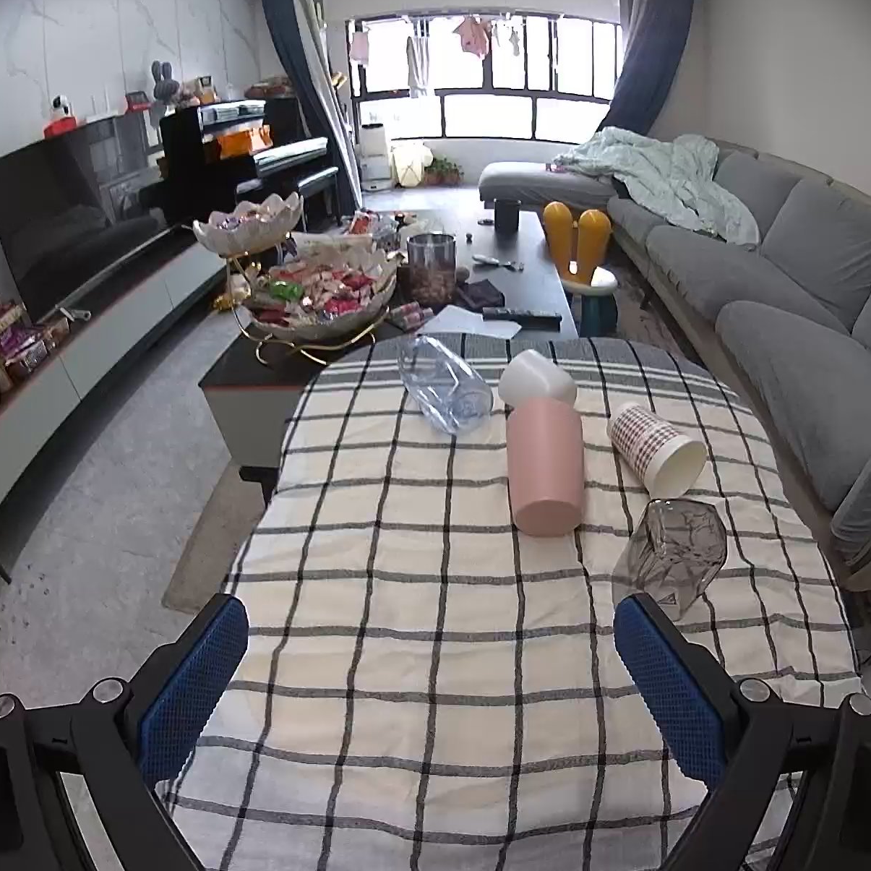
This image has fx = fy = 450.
Question: If the patterned paper cup at (666, 458) and the white cup at (530, 376) traded places, would the patterned paper cup at (666, 458) then be on the right or left of the white cup at (530, 376) in the photo?
Answer: left

Question: With the gripper at the image centre, which of its sides is less likely to bump the patterned paper cup at (666, 458), right or left?
Answer: left

